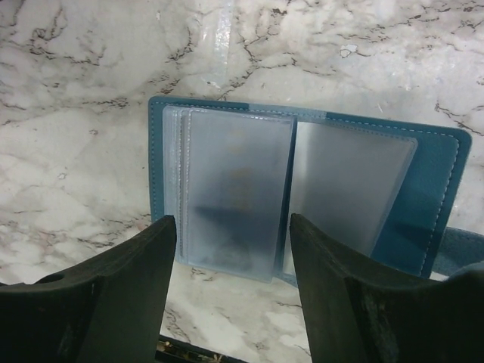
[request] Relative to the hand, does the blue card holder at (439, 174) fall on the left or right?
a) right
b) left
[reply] a) right
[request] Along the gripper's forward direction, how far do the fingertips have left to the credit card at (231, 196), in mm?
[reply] 16 millimeters
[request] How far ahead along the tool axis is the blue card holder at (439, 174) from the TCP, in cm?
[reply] 1.5 centimeters
